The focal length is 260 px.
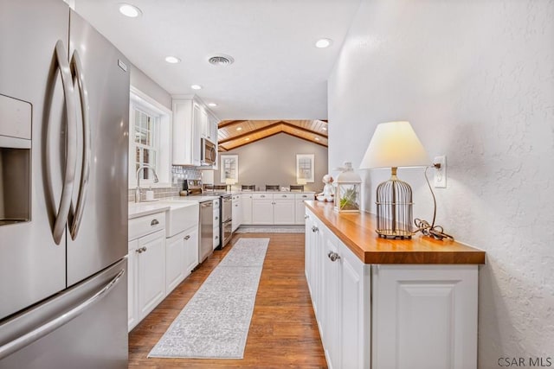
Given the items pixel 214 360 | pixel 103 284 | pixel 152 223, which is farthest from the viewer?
pixel 152 223

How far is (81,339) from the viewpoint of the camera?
0.95m

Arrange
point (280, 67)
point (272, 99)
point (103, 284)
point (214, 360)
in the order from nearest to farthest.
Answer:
point (103, 284), point (214, 360), point (280, 67), point (272, 99)

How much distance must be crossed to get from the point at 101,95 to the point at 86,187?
399 millimetres

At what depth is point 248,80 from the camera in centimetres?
338

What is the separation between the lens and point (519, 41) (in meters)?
0.69

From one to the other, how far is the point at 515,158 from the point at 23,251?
1372 mm

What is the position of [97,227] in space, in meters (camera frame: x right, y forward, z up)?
(-0.71, 1.03, -0.17)

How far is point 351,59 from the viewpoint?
2.24m

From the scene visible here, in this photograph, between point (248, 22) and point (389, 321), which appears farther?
point (248, 22)

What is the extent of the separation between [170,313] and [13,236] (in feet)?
5.63

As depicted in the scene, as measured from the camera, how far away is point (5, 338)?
0.68m

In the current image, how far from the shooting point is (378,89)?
168 cm

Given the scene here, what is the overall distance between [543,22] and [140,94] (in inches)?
129

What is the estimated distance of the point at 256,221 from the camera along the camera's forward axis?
6.95 meters

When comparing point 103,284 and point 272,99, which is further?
point 272,99

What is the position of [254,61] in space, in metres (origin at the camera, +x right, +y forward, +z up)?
(-0.25, 2.83, 1.33)

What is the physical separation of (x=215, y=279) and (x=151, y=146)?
2.01 metres

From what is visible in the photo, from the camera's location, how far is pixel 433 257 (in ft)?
2.57

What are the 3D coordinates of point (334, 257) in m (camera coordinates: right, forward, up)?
(0.26, 1.19, -0.33)

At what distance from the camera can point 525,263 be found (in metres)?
0.67

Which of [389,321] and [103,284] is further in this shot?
[103,284]

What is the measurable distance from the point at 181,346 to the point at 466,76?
2.08 meters
